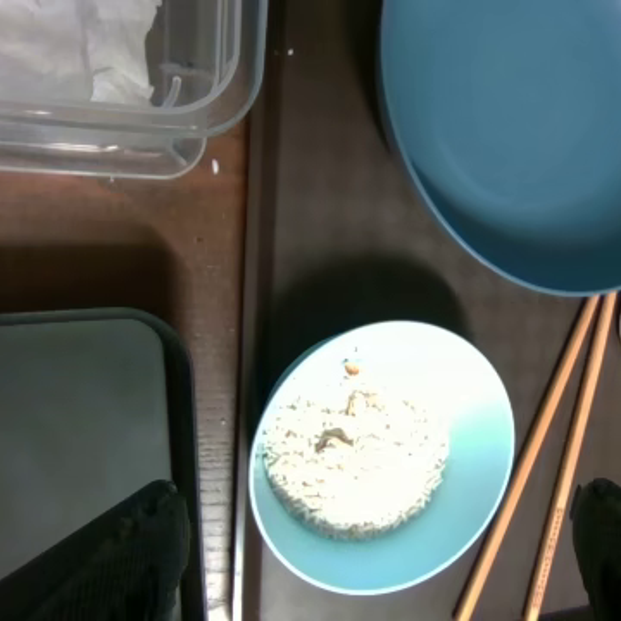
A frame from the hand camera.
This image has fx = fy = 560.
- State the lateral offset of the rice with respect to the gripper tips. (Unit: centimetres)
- Measured sideways from the fingers, the position of the rice is 0.9 centimeters to the left.
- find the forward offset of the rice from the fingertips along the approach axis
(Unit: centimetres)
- To be level with the rice, the gripper must still advance 14.2 centimeters.
